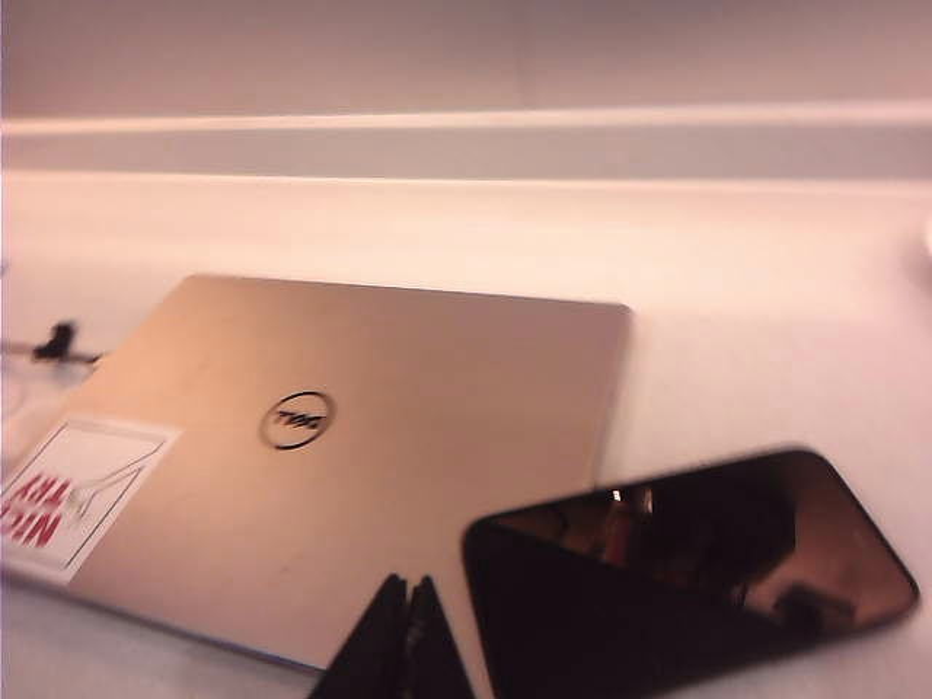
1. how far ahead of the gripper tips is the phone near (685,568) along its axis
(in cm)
12.2 cm.
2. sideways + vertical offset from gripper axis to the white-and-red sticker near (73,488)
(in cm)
Left: 20.8 cm, down: 16.7 cm.
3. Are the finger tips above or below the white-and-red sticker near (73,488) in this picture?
Below.
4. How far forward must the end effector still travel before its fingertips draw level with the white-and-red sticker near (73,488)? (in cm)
19.6 cm.
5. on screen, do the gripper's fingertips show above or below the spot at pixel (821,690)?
Above.
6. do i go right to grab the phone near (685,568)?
Yep.
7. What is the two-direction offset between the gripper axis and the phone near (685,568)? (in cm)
Right: 9.2 cm, down: 13.5 cm.
